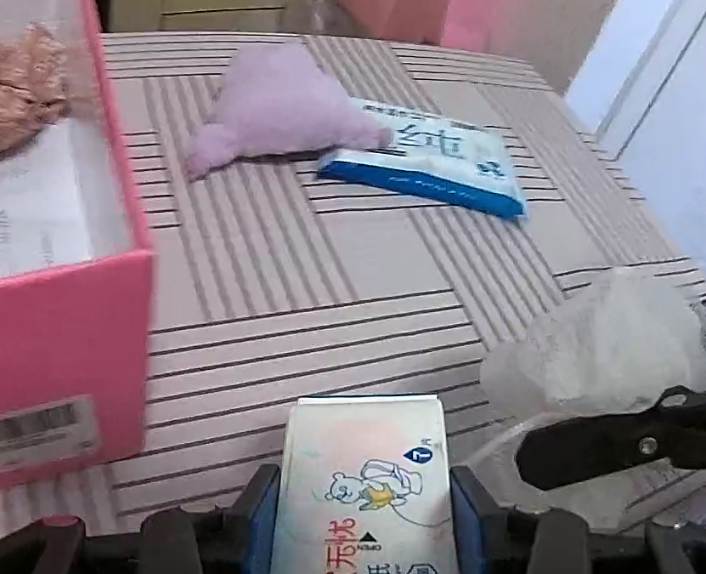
Query: Please tell me the depth of the bed @ (316,266) as seen from the camera.
Result: Around 30.8cm.
Query: Along the viewing direction, how far away is the blue wipes pack @ (426,156)?
Result: Around 35.5cm.
Query: what's the gap in depth from the surface at (309,571) to the purple plush @ (274,110)
Result: Around 20.2cm.
Query: which of the surface at (540,371) and the surface at (185,262) does the camera see from farther away
Result: The surface at (185,262).
Query: Is the gap between the camera and the surface at (565,377) smaller than 40cm? (Y/N)
Result: Y.
Query: the surface at (194,235) further from lens than the surface at (589,326)
(Y/N)
Result: Y.
